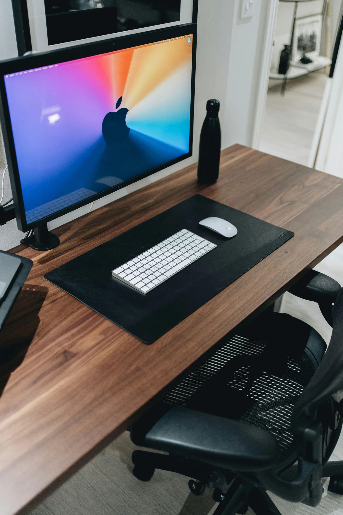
> How far back from the lens is the white apple keyboard, in feet? Return JSON.
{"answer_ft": 5.5}
> Find the distance between the monitor stand and the camera. Answer in feet. Return JSON.
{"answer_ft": 5.7}
> Distance of the black desk mat from the lens, in feet? Return JSON.
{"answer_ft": 5.3}
> how far away is the white magic mouse from the camera in this shot
Answer in feet. Return JSON.
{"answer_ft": 5.8}
> what's the real distance the monitor stand near 41,239 to the white magic mouse near 219,226
Answer in feet. Return JSON.
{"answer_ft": 1.5}
> Please verify whether the lens is less than 2 feet from the point at 58,428. Return JSON.
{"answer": false}
